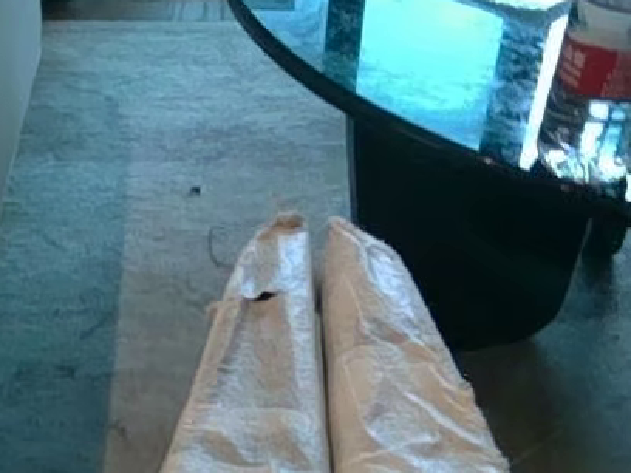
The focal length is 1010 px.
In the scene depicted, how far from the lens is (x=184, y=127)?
5.222 ft

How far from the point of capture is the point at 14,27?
117.9 cm

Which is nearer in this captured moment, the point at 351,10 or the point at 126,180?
the point at 351,10

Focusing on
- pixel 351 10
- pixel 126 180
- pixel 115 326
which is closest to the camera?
pixel 351 10

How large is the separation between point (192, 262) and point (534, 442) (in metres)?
0.489

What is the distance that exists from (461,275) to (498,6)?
30.7 cm

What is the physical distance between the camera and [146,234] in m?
1.347

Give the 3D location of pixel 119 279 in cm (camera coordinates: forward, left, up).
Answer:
(126.1, 25.4, -5.6)

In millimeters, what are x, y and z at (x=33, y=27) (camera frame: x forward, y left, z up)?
(1330, 383, 280)

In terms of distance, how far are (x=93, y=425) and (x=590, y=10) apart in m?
0.680

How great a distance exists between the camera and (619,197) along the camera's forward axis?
670 millimetres

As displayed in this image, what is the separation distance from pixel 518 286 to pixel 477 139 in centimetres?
46.7

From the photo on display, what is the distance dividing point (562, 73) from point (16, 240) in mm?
866

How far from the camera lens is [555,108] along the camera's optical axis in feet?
2.194

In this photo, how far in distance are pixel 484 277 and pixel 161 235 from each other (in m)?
0.454

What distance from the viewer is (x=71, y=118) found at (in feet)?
5.205

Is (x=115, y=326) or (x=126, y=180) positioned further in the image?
(x=126, y=180)

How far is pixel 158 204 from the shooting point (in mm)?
1405

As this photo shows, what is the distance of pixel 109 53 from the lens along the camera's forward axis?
1.794 meters

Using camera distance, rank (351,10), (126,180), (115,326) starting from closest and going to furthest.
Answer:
(351,10)
(115,326)
(126,180)

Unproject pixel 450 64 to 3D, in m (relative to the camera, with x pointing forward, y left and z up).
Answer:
(0.818, -0.104, 0.135)

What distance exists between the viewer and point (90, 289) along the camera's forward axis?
4.062 feet
